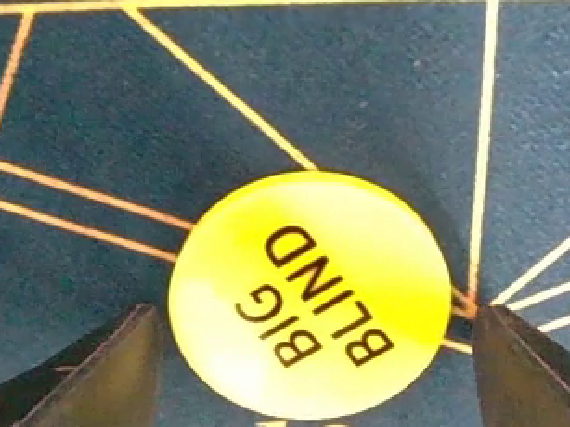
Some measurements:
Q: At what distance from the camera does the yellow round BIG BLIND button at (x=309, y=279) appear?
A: 13.5 centimeters
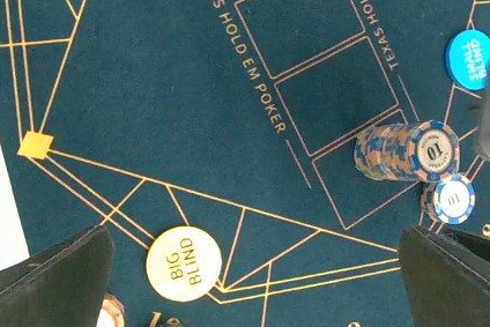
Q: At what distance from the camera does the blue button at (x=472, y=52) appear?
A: 41.2 centimeters
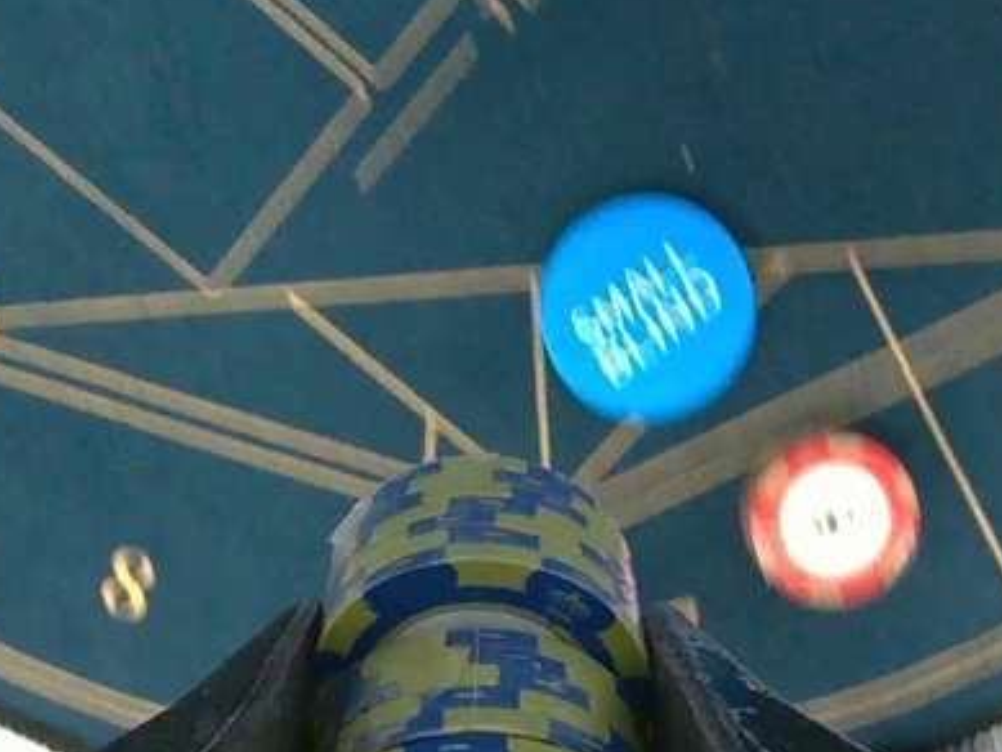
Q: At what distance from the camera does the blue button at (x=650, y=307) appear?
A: 26.2 centimeters
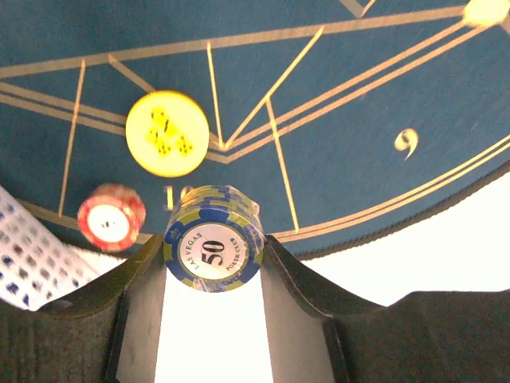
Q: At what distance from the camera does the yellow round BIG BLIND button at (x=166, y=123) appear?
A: 20.4 centimeters
